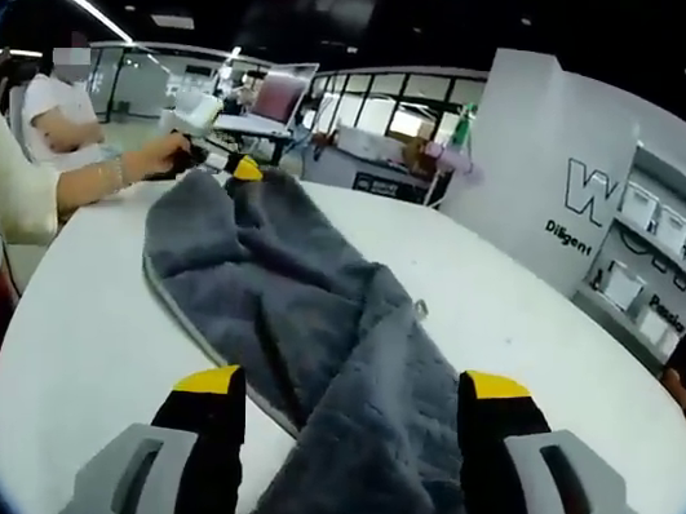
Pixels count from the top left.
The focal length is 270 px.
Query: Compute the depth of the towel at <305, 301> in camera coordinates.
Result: 0.275 m
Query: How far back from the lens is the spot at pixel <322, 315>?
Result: 0.265 m
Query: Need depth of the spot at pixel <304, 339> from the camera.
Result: 0.227 m
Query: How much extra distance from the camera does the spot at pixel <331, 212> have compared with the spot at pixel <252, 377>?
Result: 0.436 m
